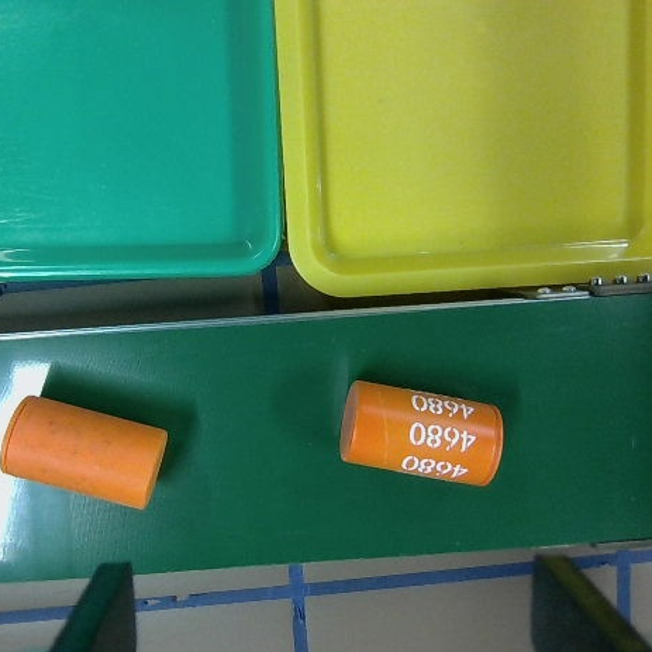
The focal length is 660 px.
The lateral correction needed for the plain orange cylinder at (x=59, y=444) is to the left.
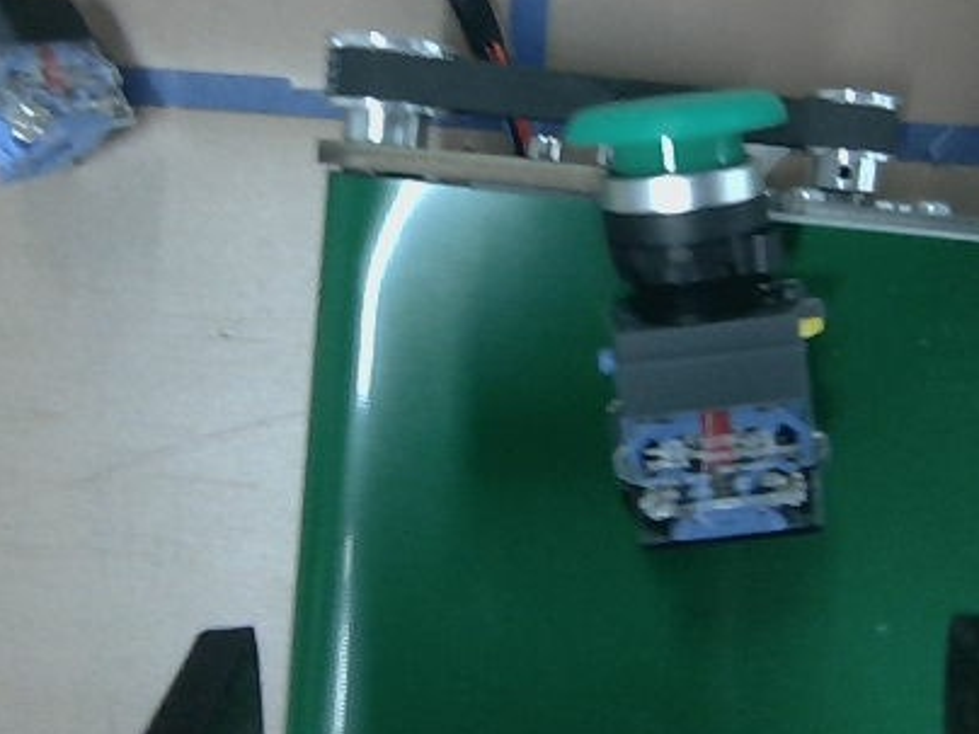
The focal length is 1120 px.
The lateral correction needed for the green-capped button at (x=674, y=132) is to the right.
